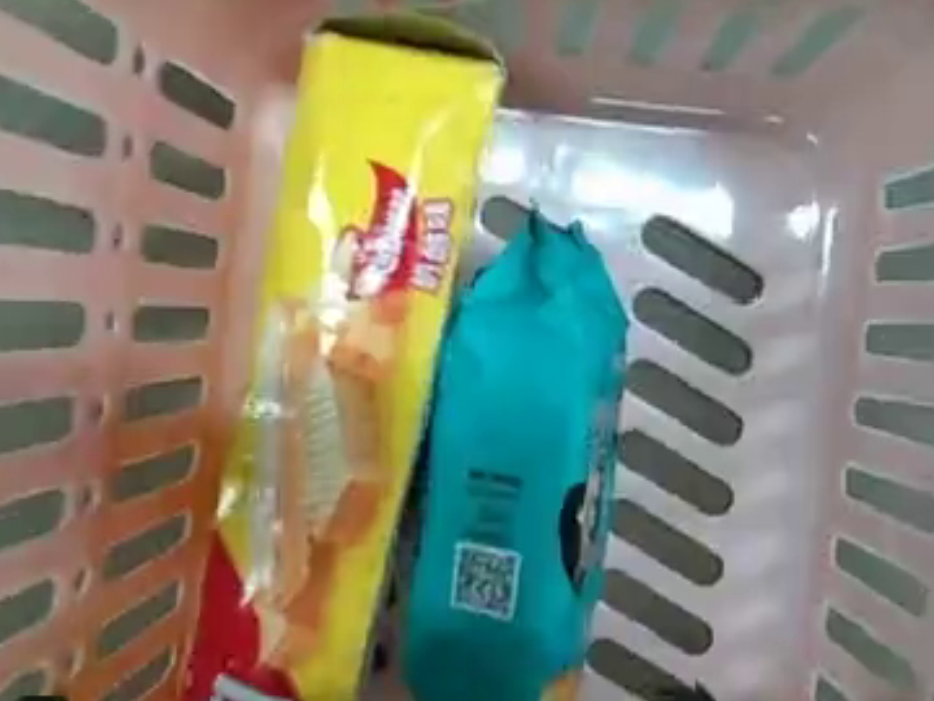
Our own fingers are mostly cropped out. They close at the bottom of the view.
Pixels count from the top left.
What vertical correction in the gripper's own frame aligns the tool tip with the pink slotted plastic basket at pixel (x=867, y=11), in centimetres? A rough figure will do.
up 11 centimetres

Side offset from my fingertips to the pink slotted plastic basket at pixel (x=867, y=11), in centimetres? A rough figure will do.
right 9 centimetres

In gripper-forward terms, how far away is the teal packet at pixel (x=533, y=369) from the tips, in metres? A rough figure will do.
0.06 metres

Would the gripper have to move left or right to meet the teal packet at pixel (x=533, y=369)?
right

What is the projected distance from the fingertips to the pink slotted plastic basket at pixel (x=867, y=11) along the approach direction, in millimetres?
45 millimetres

